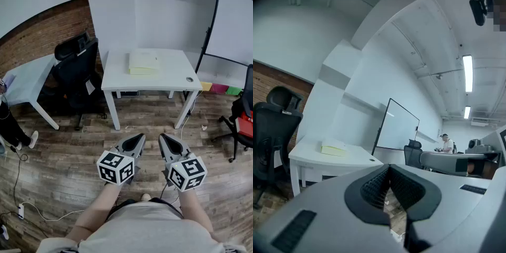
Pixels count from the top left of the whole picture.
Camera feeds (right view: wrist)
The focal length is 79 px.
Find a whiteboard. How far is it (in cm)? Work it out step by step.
Position in the image: (398, 126)
Edge pixels: (393, 149), (404, 109)
Apparent span = √((404 − 393)² + (149 − 109)²) = 41 px
Physical span ≈ 84.0 cm
Distance from the camera = focal length × physical span / apparent span = 79 × 84.0 / 41 = 161.9 cm
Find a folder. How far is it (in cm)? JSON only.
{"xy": [335, 149], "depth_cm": 57.8}
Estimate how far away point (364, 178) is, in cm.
7.0
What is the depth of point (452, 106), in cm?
306.8
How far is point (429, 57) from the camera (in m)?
1.484
